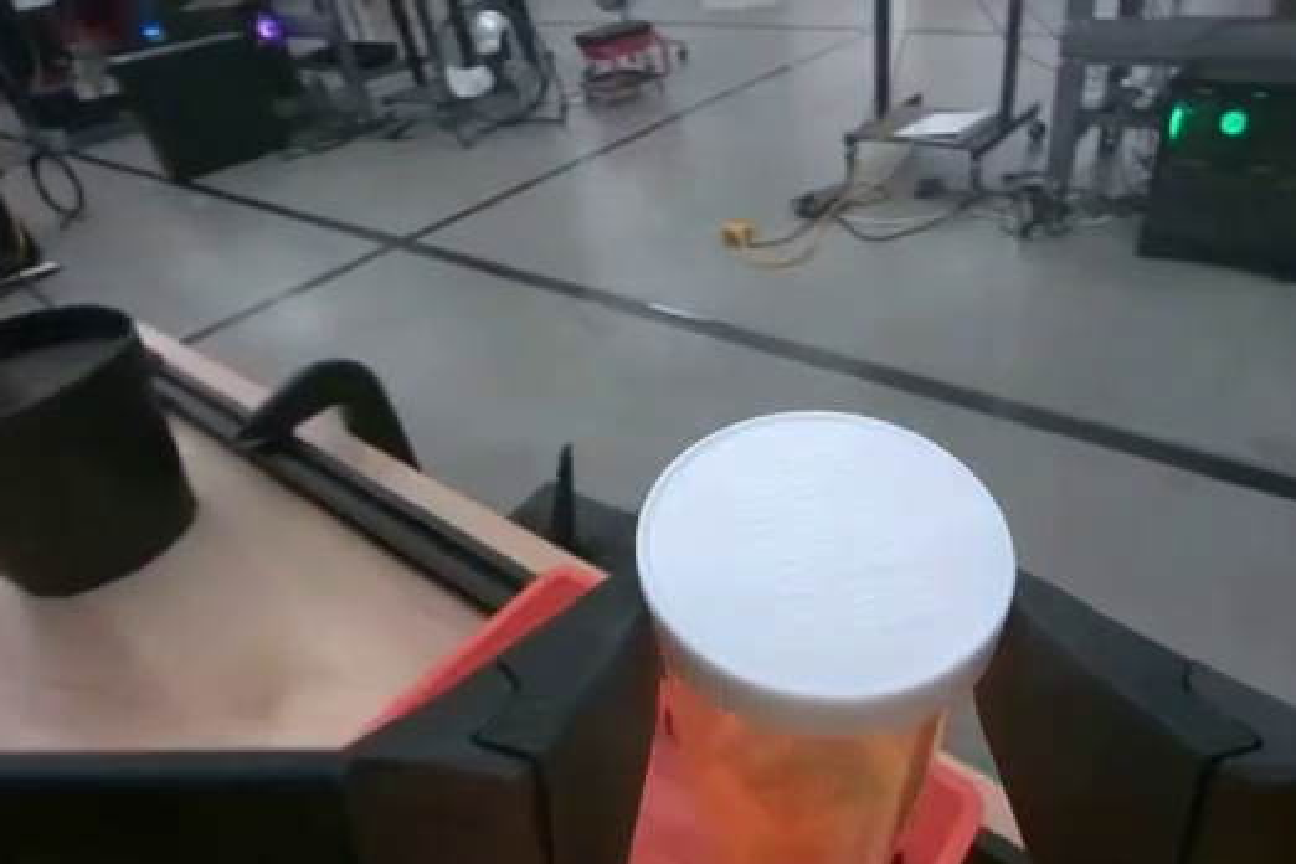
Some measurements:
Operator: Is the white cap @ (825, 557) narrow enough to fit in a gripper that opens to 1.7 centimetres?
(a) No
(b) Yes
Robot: a
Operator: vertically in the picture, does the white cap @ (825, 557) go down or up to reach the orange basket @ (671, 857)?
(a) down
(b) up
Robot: a
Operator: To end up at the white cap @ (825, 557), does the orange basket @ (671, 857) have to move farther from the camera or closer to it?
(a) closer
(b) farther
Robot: a
